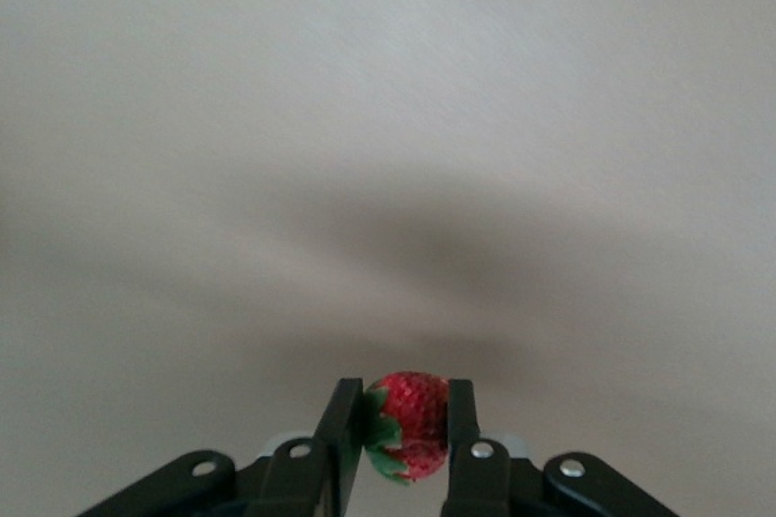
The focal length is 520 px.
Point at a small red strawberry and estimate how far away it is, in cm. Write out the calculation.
Location: (406, 402)
Endpoints: (405, 371), (405, 483)
Apparent span = 483 - 371 = 112 px
True span ≈ 3.1 cm
Distance from the camera = focal length · true span / apparent span = 520 · 3.1 / 112 = 14.4 cm
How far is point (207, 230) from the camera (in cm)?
24.9
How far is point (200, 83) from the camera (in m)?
0.238
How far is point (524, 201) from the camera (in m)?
0.243
